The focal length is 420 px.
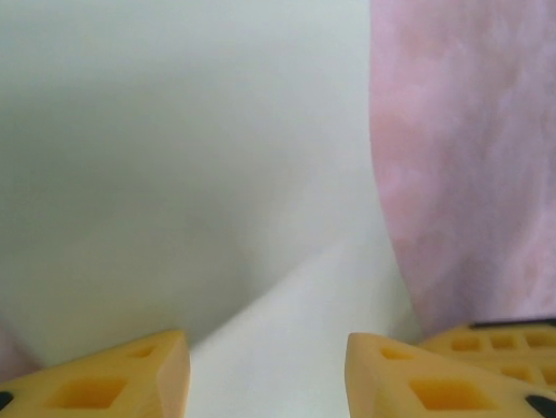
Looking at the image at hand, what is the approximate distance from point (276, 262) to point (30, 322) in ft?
0.19

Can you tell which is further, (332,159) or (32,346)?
(332,159)

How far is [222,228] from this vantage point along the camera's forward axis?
0.10 m

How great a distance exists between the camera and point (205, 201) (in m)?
0.09

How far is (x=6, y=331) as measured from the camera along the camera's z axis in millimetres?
71

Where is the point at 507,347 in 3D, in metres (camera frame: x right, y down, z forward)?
(0.078, 0.047, 0.147)

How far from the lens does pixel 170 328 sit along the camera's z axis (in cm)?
9.3

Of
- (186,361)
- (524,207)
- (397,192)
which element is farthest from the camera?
(524,207)

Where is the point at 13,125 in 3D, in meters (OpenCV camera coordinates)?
(-0.044, -0.014, 0.067)

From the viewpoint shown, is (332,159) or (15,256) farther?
(332,159)

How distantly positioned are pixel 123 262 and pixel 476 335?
0.13m

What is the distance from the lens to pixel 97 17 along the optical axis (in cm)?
7.3

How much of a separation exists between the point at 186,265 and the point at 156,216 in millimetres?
14

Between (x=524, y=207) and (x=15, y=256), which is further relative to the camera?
(x=524, y=207)

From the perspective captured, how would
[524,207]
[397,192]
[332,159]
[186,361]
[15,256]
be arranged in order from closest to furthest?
[15,256]
[186,361]
[332,159]
[397,192]
[524,207]

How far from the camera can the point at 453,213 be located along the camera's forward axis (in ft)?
0.57

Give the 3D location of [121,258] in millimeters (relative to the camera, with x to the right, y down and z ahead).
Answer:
(-31, 10, 83)

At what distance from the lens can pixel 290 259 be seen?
115 millimetres

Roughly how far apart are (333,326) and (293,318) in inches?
0.73

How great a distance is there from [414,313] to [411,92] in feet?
0.27

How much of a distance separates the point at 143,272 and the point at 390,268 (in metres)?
0.09

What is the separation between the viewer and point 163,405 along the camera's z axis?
0.07 m

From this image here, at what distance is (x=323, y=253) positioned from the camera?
0.404 feet
